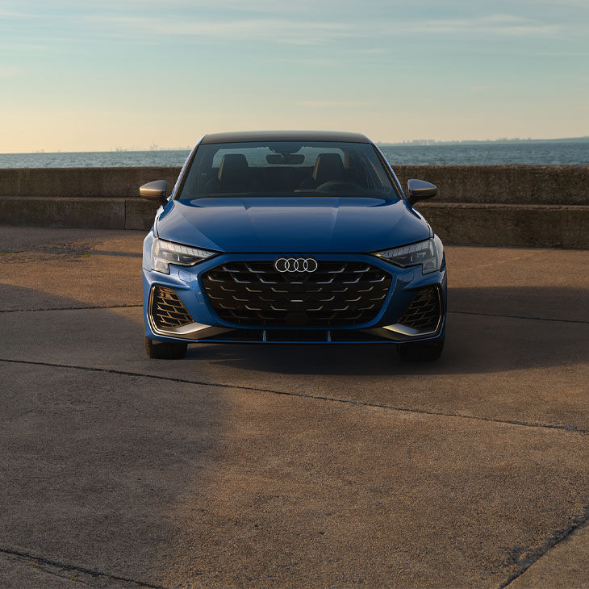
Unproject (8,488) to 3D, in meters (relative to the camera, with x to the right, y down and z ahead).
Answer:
(-1.14, 0.77, 3.55)

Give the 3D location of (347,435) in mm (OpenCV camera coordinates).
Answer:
(251, 669, 4242)

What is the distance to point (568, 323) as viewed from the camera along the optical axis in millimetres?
7195

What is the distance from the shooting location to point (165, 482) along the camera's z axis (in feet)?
11.9

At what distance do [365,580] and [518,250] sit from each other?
999cm

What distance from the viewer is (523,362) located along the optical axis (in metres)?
5.82

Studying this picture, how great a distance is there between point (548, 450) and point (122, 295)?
5423 millimetres

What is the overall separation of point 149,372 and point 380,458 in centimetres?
205

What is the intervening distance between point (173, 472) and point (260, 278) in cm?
175

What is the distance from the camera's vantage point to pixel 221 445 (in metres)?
4.10

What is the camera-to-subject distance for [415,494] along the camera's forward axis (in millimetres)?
3484

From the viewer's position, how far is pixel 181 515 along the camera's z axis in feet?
10.8

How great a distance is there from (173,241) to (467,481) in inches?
103

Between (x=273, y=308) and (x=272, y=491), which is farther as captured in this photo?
(x=273, y=308)

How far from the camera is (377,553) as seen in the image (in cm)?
295

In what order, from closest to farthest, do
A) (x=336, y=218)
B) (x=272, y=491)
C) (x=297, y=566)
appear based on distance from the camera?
(x=297, y=566) → (x=272, y=491) → (x=336, y=218)

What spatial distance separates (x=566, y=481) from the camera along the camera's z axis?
362 cm

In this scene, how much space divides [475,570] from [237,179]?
4365 millimetres

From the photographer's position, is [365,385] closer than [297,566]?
No

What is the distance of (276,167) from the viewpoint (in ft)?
22.4

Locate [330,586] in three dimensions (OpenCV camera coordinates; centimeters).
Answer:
(11, 89, 272)

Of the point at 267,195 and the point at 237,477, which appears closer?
the point at 237,477

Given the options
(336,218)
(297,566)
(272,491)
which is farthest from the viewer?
(336,218)
